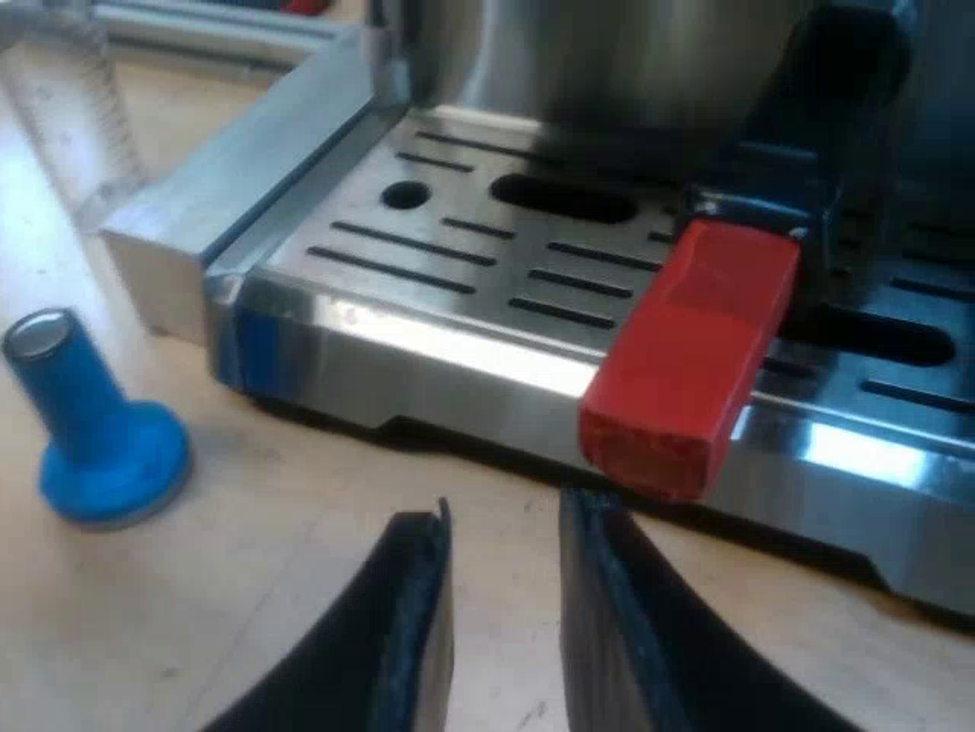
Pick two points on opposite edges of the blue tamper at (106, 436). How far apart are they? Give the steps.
Physical span ≈ 7.3 cm
Edges: (72, 311), (130, 521)
Span in the image = sqrt((130 - 72)^2 + (521 - 311)^2) = 218 px
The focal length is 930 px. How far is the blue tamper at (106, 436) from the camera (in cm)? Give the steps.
Depth = focal length * physical span / span in the image = 930 * 7.3 / 218 = 31.1 cm
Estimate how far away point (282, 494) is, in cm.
32.5
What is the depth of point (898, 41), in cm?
19.5
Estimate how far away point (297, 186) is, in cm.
36.7
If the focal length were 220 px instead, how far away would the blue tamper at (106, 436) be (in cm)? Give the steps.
Depth = focal length * physical span / span in the image = 220 * 7.3 / 218 = 7.4 cm
